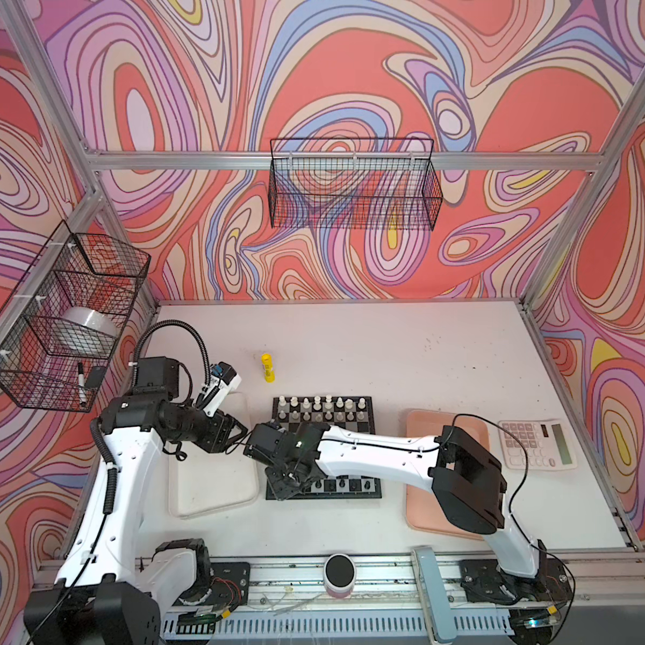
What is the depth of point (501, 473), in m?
0.549
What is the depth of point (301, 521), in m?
0.835
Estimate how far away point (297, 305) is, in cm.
127.5
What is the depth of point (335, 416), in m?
0.960
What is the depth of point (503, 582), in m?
0.734
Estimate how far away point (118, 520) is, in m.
0.427
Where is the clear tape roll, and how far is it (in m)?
(99, 321), 0.746 m
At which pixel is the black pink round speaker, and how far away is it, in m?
(339, 571), 0.718 m
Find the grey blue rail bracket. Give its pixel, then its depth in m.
(432, 596), 0.690 m
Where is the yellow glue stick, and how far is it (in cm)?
(266, 358), 98.9 cm
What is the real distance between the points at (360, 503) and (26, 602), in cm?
60.9
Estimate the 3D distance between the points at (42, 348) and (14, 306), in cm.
8.8
